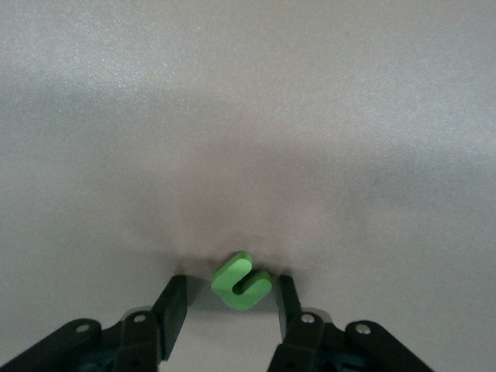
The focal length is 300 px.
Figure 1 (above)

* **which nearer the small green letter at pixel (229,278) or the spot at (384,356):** The spot at (384,356).
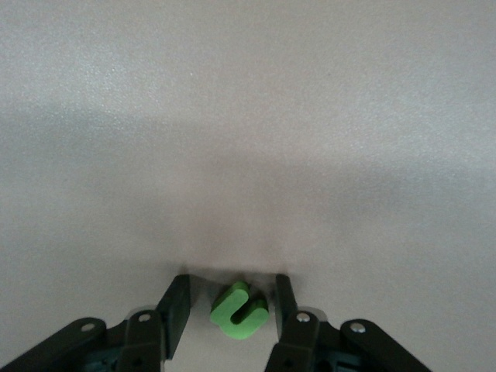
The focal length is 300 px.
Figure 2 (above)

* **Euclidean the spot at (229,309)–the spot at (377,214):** 8.8 centimetres.
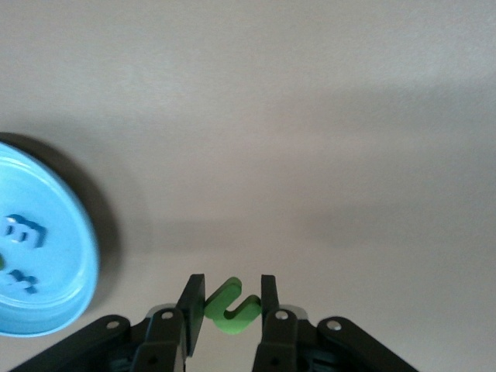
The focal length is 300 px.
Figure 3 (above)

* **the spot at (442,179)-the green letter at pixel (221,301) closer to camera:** The green letter at pixel (221,301).
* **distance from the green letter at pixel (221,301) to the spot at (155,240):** 14.3 centimetres.
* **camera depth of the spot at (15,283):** 29.5 centimetres.
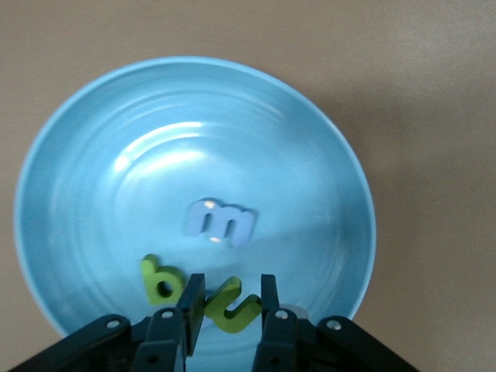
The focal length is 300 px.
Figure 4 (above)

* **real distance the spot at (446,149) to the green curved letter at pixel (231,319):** 15.6 centimetres.
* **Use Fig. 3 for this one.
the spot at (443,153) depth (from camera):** 23.1 centimetres.
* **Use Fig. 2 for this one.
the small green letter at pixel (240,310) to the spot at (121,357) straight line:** 7.7 centimetres.
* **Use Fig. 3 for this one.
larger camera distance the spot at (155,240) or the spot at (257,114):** The spot at (155,240).
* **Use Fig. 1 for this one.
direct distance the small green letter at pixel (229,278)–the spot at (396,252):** 8.4 centimetres.
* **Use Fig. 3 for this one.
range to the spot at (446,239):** 25.1 centimetres.
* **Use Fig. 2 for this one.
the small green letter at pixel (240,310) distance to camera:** 15.5 centimetres.
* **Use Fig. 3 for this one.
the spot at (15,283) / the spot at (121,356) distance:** 26.9 centimetres.
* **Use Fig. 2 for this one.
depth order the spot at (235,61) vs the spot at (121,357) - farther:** The spot at (235,61).
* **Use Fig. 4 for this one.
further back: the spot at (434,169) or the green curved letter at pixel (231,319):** The spot at (434,169).
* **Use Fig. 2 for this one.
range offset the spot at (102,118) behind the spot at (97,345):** 3.8 centimetres.
